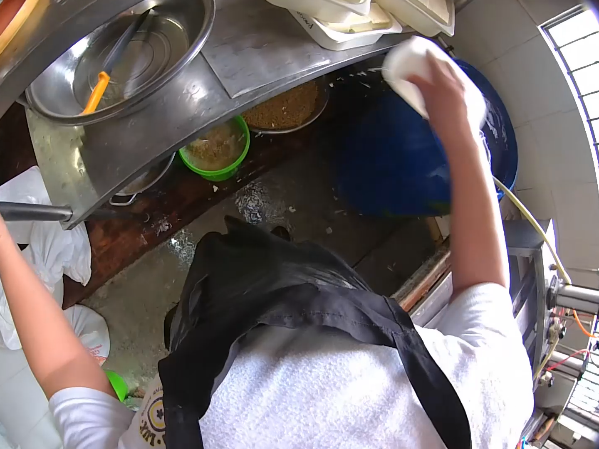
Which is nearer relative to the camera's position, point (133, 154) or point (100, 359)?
point (133, 154)

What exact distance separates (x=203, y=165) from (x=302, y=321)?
907 mm

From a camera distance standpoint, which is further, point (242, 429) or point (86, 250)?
point (86, 250)

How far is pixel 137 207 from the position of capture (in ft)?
3.512

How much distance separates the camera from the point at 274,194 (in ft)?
4.620

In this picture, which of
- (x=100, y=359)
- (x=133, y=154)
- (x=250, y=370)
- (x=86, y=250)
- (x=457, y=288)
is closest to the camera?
(x=250, y=370)

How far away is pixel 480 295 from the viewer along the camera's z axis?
0.901 ft

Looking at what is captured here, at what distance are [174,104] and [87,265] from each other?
108.8cm

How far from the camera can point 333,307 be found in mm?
197

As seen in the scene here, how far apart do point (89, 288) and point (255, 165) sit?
3.814ft

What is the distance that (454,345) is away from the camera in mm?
192

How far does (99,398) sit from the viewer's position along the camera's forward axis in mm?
166

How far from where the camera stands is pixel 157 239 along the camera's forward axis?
1191 millimetres

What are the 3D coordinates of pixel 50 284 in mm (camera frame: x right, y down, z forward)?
(-1165, 281, 754)

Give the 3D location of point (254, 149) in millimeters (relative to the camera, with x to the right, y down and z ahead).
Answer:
(-233, -403, 1312)

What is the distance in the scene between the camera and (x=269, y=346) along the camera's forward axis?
212 millimetres

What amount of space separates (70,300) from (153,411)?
1439 millimetres

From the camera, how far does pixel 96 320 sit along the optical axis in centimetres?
110.9

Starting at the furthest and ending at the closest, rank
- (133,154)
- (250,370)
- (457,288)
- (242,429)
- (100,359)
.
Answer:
(100,359) → (133,154) → (457,288) → (250,370) → (242,429)

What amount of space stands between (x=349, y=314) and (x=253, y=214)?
124.5 cm

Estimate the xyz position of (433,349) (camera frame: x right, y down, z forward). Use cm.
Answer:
(12.7, 11.1, 19.2)

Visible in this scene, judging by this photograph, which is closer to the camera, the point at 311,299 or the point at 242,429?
the point at 242,429

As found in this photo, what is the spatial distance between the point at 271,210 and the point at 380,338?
49.95 inches
